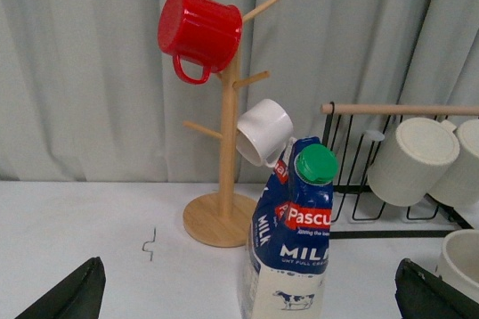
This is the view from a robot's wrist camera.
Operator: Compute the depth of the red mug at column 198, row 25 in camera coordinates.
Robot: 0.351m
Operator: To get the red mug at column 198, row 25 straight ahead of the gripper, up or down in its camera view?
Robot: up
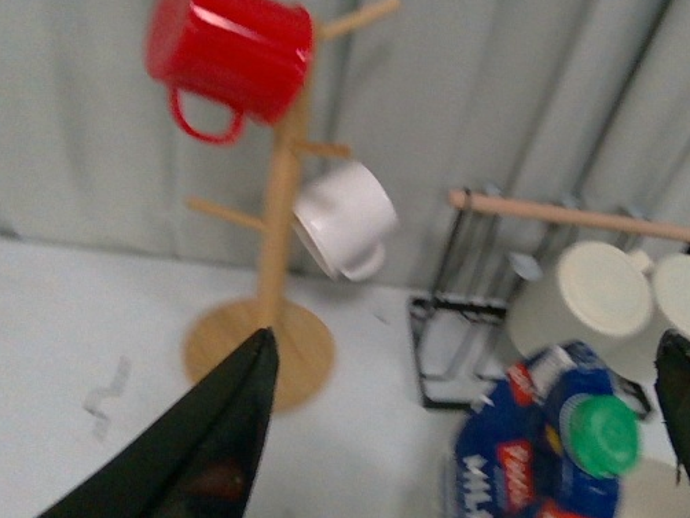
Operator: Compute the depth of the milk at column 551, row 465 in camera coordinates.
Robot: 0.242m
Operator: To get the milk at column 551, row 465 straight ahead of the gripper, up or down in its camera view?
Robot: down
